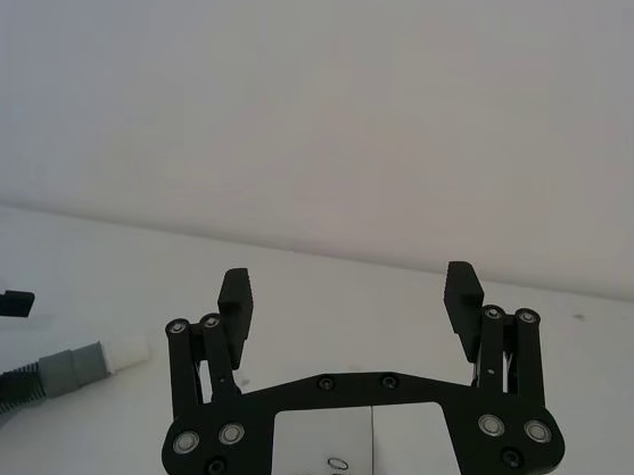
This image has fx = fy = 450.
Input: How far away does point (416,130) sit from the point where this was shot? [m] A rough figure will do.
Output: In camera coordinates, point (416,130) has a depth of 0.36 meters.
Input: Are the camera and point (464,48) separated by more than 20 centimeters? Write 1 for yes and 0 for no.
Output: 1
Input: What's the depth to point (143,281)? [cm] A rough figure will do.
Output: Measured from the camera, point (143,281) is 37 centimeters away.
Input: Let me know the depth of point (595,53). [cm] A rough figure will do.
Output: Along the camera's viewing axis, point (595,53) is 31 centimeters out.
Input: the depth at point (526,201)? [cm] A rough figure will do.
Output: Point (526,201) sits 37 centimeters from the camera.
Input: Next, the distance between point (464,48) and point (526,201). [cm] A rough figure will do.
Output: Between point (464,48) and point (526,201), the distance is 14 centimeters.
